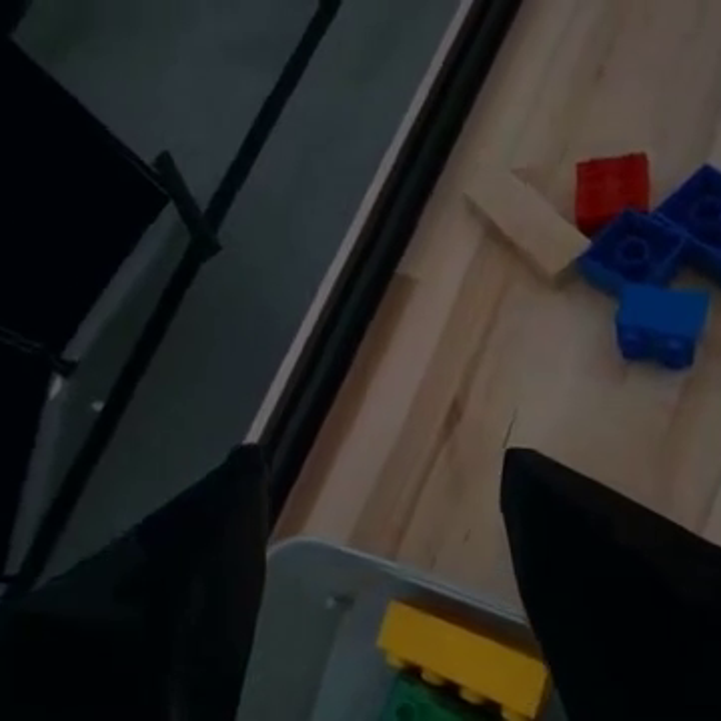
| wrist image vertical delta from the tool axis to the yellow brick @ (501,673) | down by 128 mm |
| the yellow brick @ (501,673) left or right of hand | right |
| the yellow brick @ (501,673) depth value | 233 mm |
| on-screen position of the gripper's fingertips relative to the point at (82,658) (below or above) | above |
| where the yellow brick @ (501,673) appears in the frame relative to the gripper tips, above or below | below |
